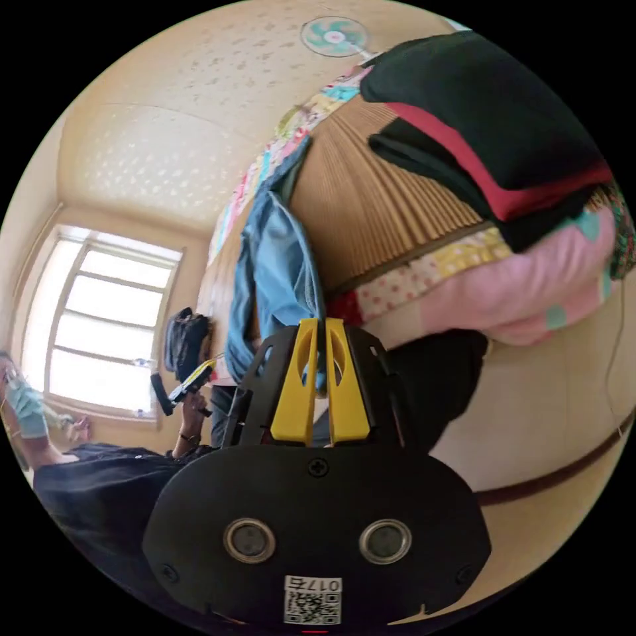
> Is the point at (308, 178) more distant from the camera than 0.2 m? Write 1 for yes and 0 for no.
1
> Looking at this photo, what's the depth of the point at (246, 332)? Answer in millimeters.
approximately 485 mm
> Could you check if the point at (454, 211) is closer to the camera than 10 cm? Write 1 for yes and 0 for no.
0
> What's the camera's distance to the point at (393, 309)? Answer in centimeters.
approximately 21.3 cm
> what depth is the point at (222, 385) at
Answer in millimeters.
approximately 662 mm
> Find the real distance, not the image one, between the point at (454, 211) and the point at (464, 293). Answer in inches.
approximately 4.2 in
